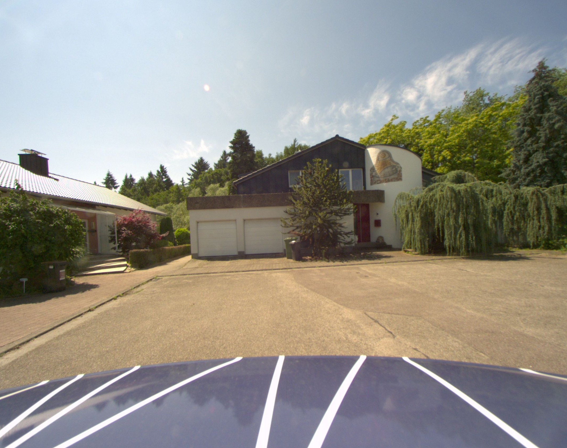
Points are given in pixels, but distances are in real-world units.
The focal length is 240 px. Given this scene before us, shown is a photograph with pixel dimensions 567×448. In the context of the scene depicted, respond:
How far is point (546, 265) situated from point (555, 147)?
22.7m

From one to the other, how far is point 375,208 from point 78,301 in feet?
48.4

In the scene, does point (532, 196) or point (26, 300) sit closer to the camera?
point (26, 300)

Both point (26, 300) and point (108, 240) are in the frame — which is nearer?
point (26, 300)

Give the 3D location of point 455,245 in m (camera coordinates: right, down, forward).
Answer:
(7.21, 0.90, 10.08)

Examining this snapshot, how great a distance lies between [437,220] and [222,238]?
10.9m

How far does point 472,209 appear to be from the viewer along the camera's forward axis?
9.79 m

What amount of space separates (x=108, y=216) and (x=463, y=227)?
17.1m

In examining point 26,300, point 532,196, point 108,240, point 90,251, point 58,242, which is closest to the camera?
point 26,300

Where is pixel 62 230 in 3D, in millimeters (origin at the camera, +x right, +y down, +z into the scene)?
(-7086, 208, 7668)

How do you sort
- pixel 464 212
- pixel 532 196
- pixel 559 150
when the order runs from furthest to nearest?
pixel 559 150
pixel 532 196
pixel 464 212

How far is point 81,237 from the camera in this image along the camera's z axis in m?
8.15

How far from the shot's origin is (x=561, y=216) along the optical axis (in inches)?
439

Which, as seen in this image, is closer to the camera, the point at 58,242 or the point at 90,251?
the point at 58,242

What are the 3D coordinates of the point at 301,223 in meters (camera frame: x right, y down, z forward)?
(0.90, -0.02, 11.81)

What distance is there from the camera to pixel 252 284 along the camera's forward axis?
7716 millimetres

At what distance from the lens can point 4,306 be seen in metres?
6.18

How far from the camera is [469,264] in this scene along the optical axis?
9252 millimetres

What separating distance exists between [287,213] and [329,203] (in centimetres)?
261

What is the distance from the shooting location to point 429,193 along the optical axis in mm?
11309

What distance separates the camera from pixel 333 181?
42.4ft

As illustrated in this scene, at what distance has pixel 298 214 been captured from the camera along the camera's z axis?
14.2 meters

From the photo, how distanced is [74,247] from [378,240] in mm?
14627
